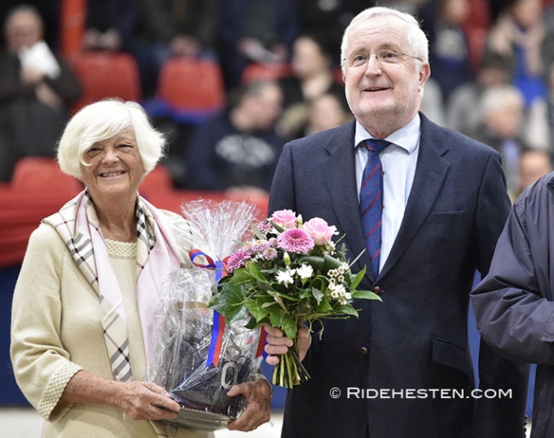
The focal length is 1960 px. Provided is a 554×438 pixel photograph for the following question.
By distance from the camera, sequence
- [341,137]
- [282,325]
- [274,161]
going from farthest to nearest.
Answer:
[274,161] > [341,137] > [282,325]

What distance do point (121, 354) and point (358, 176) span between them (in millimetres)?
983

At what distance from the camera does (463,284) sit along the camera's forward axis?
19.8ft

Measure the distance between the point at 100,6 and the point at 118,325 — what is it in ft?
34.9

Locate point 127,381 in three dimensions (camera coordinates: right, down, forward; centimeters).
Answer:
(-44, 47, 571)

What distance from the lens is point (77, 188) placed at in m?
12.5

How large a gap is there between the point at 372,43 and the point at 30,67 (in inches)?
352

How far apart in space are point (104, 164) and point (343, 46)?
35.6 inches

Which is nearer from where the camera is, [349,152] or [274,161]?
[349,152]

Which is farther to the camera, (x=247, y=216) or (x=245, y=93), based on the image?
(x=245, y=93)

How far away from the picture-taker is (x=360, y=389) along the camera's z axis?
19.4 ft

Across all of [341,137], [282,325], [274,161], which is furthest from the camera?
[274,161]

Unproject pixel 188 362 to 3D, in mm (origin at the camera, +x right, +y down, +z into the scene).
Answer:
(-250, 408, 5574)

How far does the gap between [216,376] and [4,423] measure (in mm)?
5037

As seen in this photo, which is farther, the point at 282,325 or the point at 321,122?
the point at 321,122

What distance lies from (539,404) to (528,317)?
0.28 metres

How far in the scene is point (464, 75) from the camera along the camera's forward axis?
1719 cm

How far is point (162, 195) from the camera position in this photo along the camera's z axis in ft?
40.6

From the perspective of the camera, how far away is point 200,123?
15.3 m

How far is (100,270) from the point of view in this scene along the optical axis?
19.0 feet

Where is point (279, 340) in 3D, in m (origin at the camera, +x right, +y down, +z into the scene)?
(0.01, 0.34, 5.46)

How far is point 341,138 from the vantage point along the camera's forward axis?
20.7ft

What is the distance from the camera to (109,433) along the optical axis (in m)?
5.70
